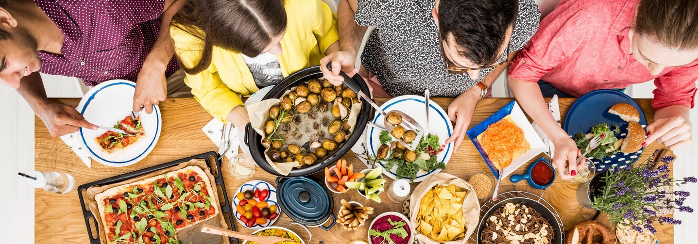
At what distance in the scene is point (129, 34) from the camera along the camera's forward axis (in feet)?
5.30

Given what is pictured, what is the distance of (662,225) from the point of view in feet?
5.15

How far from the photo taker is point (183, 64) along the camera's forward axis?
1500 millimetres

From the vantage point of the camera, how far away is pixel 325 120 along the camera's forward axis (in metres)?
1.52

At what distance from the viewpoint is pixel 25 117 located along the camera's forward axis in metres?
2.76

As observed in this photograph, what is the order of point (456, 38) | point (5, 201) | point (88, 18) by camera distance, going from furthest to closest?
point (5, 201) > point (88, 18) > point (456, 38)

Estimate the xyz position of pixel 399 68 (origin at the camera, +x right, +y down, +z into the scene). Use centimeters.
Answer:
(24, -26, 168)

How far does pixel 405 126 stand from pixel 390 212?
0.37 metres

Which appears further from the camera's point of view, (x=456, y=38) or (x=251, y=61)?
(x=251, y=61)

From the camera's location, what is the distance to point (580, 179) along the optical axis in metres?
1.56

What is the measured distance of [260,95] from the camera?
1590 mm

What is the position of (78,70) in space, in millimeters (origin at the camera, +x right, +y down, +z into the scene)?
(-1237, -236, 1610)

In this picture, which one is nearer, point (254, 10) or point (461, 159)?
point (254, 10)

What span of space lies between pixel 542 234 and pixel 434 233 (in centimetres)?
48

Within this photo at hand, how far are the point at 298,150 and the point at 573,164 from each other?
1164 mm

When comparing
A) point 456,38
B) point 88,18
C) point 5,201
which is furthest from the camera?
point 5,201

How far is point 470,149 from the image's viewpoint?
1609 mm

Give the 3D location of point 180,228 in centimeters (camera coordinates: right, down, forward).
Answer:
(-76, 48, 158)

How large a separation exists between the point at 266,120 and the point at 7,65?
0.88m

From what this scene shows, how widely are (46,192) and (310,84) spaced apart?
1.28 metres

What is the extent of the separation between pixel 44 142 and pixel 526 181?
2.19 m

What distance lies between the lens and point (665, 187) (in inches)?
61.9
